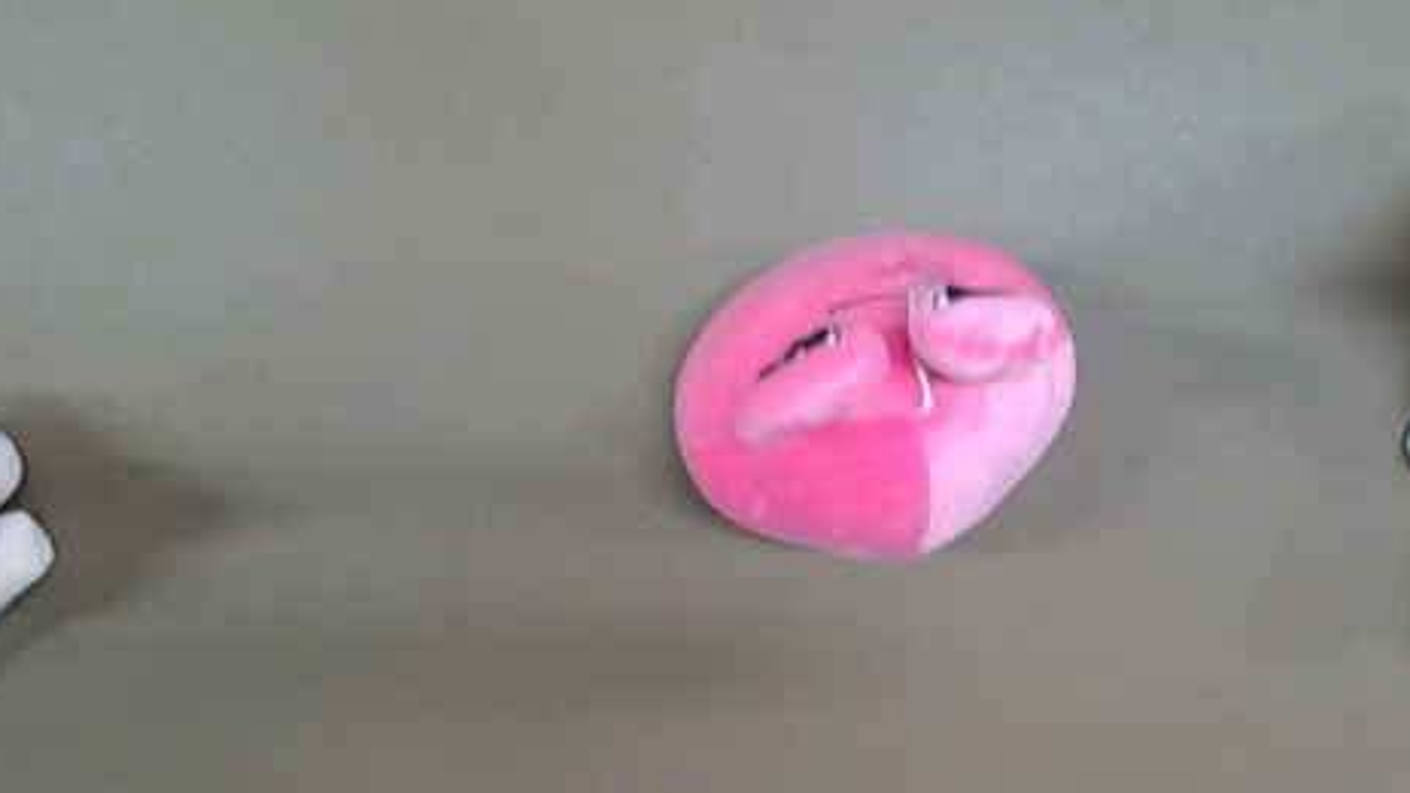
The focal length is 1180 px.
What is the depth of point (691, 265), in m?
0.614
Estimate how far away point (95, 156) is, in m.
0.600
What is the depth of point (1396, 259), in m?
0.613
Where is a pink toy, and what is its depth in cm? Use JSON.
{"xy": [879, 384], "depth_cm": 46.3}
